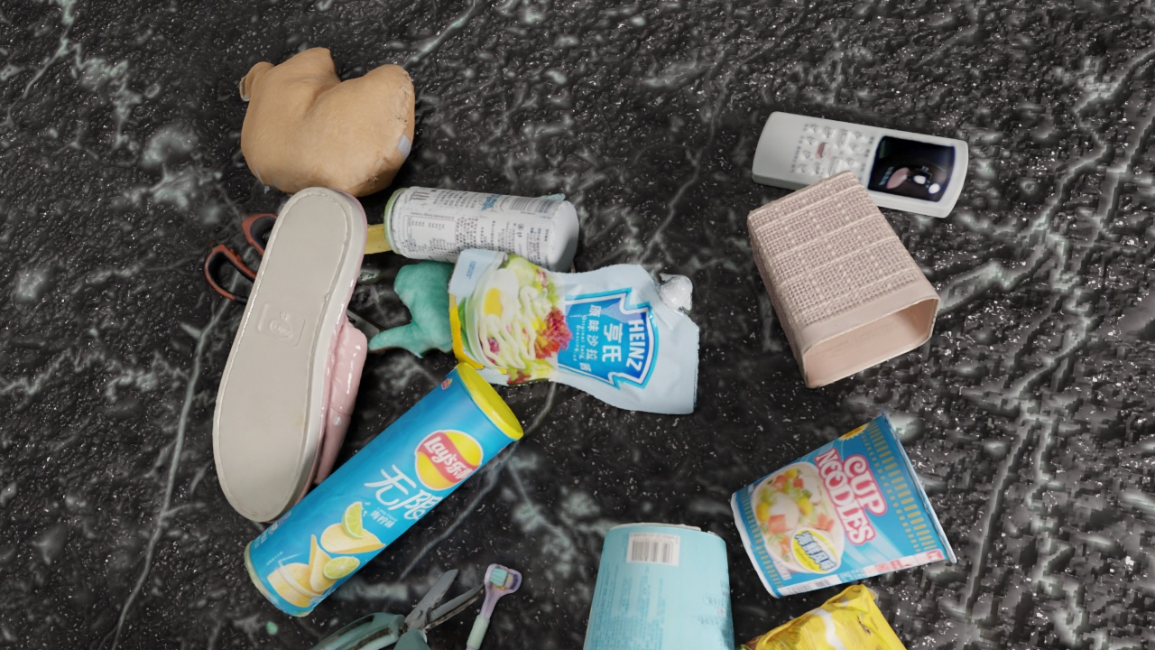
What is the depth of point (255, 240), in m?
0.72
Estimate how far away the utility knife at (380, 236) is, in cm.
70.9
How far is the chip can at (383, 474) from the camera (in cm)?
61.2
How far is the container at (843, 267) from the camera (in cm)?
56.2
